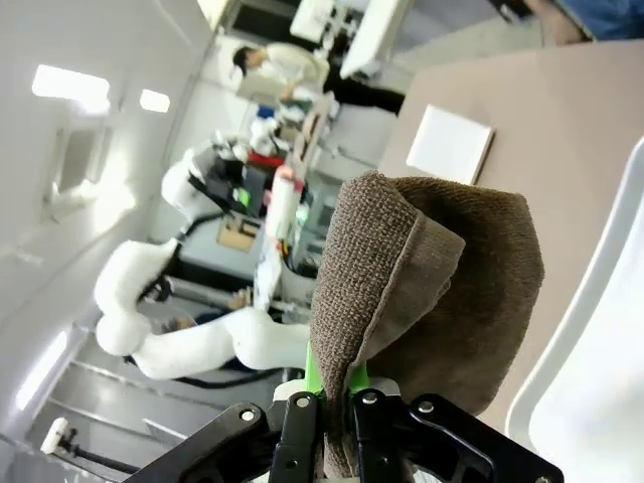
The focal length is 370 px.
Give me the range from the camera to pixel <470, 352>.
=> 15.0 cm
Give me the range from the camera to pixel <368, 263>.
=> 10.9 cm
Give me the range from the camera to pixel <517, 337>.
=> 14.5 cm
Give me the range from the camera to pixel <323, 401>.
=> 11.7 cm
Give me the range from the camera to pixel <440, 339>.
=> 14.8 cm
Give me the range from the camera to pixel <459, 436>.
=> 8.3 cm
